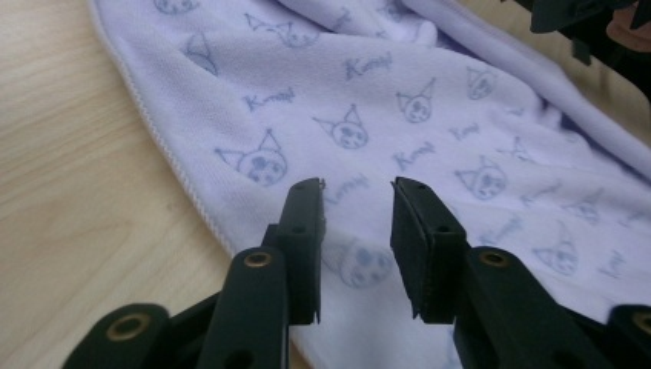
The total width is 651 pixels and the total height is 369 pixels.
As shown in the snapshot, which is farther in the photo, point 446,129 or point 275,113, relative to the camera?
point 446,129

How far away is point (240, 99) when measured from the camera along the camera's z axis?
143mm

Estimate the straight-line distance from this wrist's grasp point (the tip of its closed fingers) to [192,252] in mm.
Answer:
59

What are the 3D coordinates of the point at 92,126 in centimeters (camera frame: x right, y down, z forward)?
(-8.9, -2.2, 12.7)

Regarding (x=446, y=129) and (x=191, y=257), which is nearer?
(x=191, y=257)

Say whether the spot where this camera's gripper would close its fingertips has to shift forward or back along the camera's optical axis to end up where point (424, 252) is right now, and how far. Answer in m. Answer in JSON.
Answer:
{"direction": "back", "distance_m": 0.037}

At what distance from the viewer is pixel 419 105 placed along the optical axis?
7.31 inches

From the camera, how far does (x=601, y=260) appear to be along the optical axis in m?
0.18

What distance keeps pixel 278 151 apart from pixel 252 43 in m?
0.05

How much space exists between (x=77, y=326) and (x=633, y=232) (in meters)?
0.28

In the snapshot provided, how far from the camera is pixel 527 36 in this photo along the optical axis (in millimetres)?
329

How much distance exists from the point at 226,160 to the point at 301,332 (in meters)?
0.06

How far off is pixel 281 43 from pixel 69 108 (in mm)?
90

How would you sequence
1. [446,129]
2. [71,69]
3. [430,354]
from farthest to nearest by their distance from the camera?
[446,129]
[71,69]
[430,354]

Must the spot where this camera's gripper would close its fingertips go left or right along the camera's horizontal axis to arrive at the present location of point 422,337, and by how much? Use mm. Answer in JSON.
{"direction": "right", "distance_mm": 20}

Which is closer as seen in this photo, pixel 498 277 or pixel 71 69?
pixel 498 277

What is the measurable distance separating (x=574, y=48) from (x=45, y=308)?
468mm

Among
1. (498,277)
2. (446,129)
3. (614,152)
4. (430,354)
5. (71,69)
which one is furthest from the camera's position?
(614,152)

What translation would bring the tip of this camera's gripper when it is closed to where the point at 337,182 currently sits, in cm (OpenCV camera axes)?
(-0.5, -0.7, 2.5)

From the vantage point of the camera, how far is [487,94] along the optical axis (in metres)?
0.20

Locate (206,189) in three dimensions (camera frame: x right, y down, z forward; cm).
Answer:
(-3.6, 0.2, 10.3)

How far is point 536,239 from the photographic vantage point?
6.77 inches

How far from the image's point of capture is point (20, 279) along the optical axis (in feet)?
0.31

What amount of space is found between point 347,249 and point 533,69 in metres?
0.20

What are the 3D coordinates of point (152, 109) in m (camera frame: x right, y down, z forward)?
(-0.060, -0.026, 0.117)

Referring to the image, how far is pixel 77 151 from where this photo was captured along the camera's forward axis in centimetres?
12.0

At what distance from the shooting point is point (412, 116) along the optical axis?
184mm
